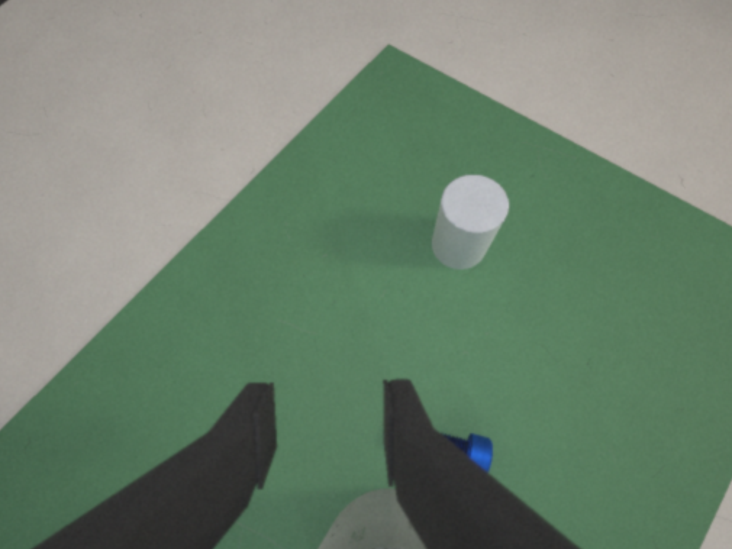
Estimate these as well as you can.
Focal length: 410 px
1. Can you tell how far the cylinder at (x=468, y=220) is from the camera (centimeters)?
Approx. 20.5 centimeters
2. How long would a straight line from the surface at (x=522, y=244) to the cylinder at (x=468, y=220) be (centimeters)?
Approx. 6.7 centimeters
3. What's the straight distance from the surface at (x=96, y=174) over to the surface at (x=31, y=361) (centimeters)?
Approx. 13.2 centimeters
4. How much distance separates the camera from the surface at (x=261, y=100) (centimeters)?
Approx. 30.9 centimeters
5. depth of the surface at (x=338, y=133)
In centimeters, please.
Approx. 29.1 centimeters
